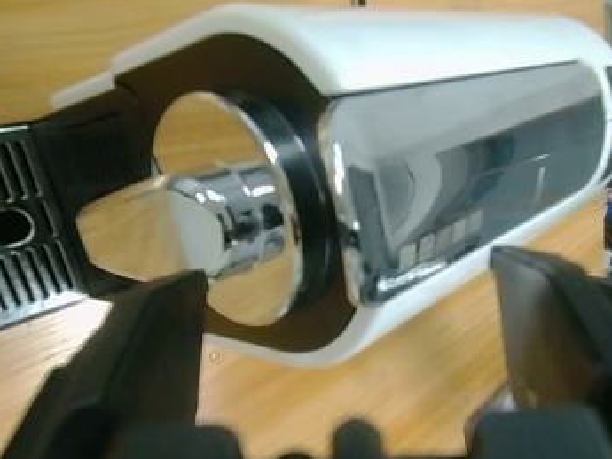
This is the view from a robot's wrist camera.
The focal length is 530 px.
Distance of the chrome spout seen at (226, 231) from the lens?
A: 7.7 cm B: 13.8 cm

B

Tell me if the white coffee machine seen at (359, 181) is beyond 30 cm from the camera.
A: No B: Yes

A

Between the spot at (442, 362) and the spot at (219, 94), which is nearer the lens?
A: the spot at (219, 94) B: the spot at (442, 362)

A

